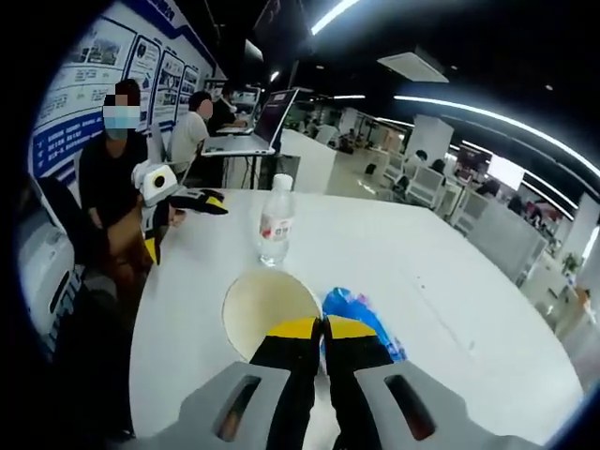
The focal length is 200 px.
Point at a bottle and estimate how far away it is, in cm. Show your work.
Location: (276, 221)
Edge pixels: (261, 216), (292, 222)
Apparent size = sqrt((292 - 261)**2 + (222 - 216)**2) = 32 px
True size ~ 5.5 cm
Depth = focal length * true size / apparent size = 200 * 5.5 / 32 = 34.4 cm
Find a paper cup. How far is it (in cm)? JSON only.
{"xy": [270, 313], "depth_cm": 12.4}
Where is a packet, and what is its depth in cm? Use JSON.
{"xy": [347, 306], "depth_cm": 25.1}
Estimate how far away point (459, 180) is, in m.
2.90
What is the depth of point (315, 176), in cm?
220.1
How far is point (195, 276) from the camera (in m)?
0.31
